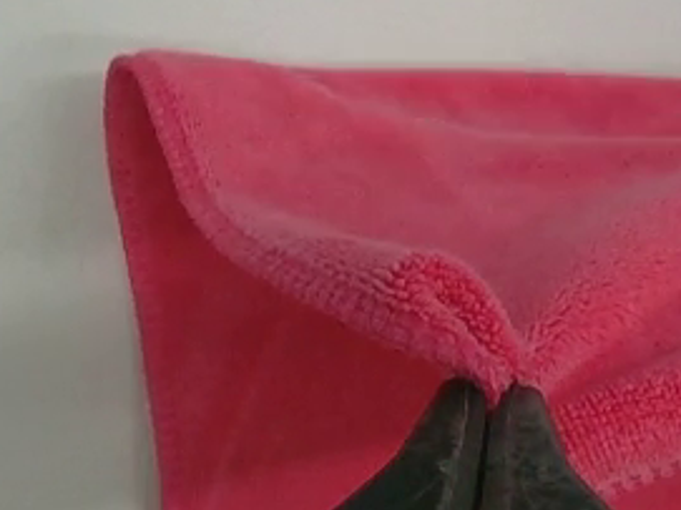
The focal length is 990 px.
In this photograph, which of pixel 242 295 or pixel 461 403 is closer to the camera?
pixel 461 403

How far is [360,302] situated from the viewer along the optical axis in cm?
15.5

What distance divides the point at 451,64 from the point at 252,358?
117mm

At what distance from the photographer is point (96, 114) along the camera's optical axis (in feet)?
0.90

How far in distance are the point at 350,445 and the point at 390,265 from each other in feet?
0.41

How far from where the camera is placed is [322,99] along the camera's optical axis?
279 millimetres

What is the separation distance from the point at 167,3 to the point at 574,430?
6.91 inches

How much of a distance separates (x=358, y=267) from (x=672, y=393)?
0.07 metres

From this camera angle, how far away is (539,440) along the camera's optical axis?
0.11 m

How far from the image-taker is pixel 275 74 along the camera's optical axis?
282mm

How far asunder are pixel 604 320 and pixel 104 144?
0.15 meters

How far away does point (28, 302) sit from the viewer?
26.0 cm

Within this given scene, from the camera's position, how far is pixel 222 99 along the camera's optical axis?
0.26 metres

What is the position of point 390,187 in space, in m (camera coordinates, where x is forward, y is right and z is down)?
(0.255, 0.013, -0.017)

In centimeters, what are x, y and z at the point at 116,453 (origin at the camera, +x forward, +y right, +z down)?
(26.3, -5.6, 5.1)

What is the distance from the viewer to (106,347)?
0.27 metres

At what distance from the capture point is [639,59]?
0.35 m

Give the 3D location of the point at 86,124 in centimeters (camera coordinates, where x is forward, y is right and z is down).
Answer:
(27.1, -6.4, -3.3)

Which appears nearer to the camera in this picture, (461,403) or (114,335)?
(461,403)

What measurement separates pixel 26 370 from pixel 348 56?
12.6 cm
